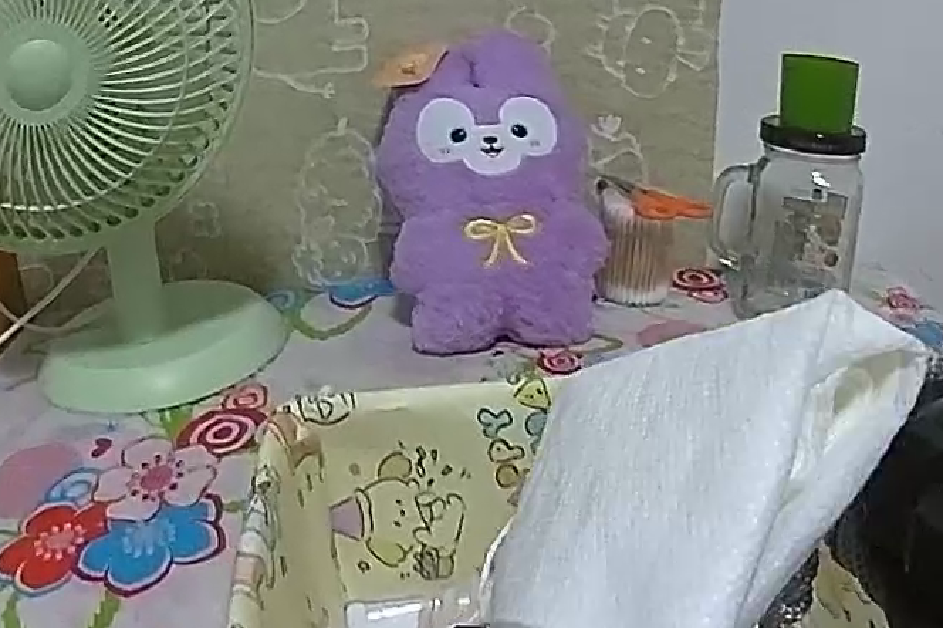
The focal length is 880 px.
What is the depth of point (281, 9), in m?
0.551
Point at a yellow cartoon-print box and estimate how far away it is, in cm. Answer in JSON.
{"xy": [379, 496], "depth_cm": 30.6}
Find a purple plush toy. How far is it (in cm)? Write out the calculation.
Position in the image: (482, 162)
Opposite edges: (394, 205), (586, 180)
Apparent span = √((586 − 394)² + (205 − 180)²) = 194 px
Actual span ≈ 12.5 cm
Depth = focal length × actual span / apparent span = 880 × 12.5 / 194 = 56.7 cm
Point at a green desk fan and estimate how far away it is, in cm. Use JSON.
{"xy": [56, 34], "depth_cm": 33.6}
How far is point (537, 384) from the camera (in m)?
0.301
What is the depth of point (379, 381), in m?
0.517
